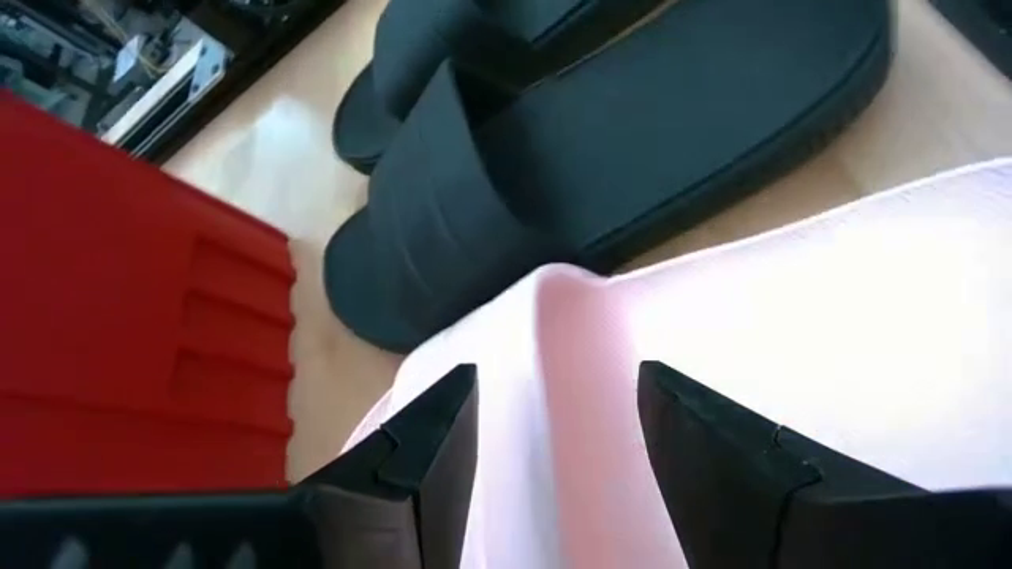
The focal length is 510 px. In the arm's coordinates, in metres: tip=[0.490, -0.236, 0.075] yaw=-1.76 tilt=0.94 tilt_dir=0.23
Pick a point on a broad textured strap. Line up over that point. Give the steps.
Broad textured strap: pixel (430, 30)
Going straight down, the gripper lands at: (647, 435)
Error right in the picture ≈ -0.053 m
Error up in the picture ≈ 0.161 m
Picture right, in the arm's axes = (cos(yaw), sin(yaw)) = (cos(-1.76), sin(-1.76)) = (-0.188, -0.982)
Picture up, in the arm's axes = (-sin(yaw), cos(yaw)) = (0.982, -0.188)
Move = error right · picture right + error up · picture up = -0.053 · (-0.188, -0.982) + 0.161 · (0.982, -0.188) = (0.168, 0.022) m
Target = tip + move = (0.490, -0.236) + (0.168, 0.022) = (0.658, -0.214) m
Distance to move = √(0.168² + 0.022²) = 0.169 m
Already lined up (within 0.02 m)? 0.169 ≥ 0.02, so no
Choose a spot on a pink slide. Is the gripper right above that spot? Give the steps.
Pink slide: pixel (834, 318)
Going straight down, the gripper lands at: (647, 435)
Error right in the picture ≈ 0.059 m
Error up in the picture ≈ 0.026 m
Picture right, in the arm's axes = (cos(yaw), sin(yaw)) = (cos(-1.76), sin(-1.76)) = (-0.188, -0.982)
Picture up, in the arm's axes = (-sin(yaw), cos(yaw)) = (0.982, -0.188)
Move = error right · picture right + error up · picture up = 0.059 · (-0.188, -0.982) + 0.026 · (0.982, -0.188) = (0.014, -0.063) m
Target = tip + move = (0.490, -0.236) + (0.014, -0.063) = (0.504, -0.299) m
Distance to move = √(0.014² + (-0.063)²) = 0.065 m
Lined up (within 0.02 m)? 0.065 ≥ 0.02, so no
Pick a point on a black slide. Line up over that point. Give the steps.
Black slide: pixel (514, 40)
Going straight down, the gripper lands at: (647, 435)
Error right in the picture ≈ -0.024 m
Error up in the picture ≈ 0.158 m
Picture right, in the arm's axes = (cos(yaw), sin(yaw)) = (cos(-1.76), sin(-1.76)) = (-0.188, -0.982)
Picture up, in the arm's axes = (-sin(yaw), cos(yaw)) = (0.982, -0.188)
Move = error right · picture right + error up · picture up = -0.024 · (-0.188, -0.982) + 0.158 · (0.982, -0.188) = (0.160, -0.006) m
Target = tip + move = (0.490, -0.236) + (0.160, -0.006) = (0.650, -0.242) m
Distance to move = √(0.160² + (-0.006)²) = 0.160 m
Already lined up (within 0.02 m)? 0.160 ≥ 0.02, so no
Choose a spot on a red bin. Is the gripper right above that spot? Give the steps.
Red bin: pixel (149, 277)
Going straight down, the gripper lands at: (647, 435)
Error right in the picture ≈ -0.196 m
Error up in the picture ≈ 0.077 m
Picture right, in the arm's axes = (cos(yaw), sin(yaw)) = (cos(-1.76), sin(-1.76)) = (-0.188, -0.982)
Picture up, in the arm's axes = (-sin(yaw), cos(yaw)) = (0.982, -0.188)
Move = error right · picture right + error up · picture up = -0.196 · (-0.188, -0.982) + 0.077 · (0.982, -0.188) = (0.112, 0.178) m
Target = tip + move = (0.490, -0.236) + (0.112, 0.178) = (0.602, -0.058) m
Distance to move = √(0.112² + 0.178²) = 0.210 m
Lined up (within 0.02 m)? 0.210 ≥ 0.02, so no
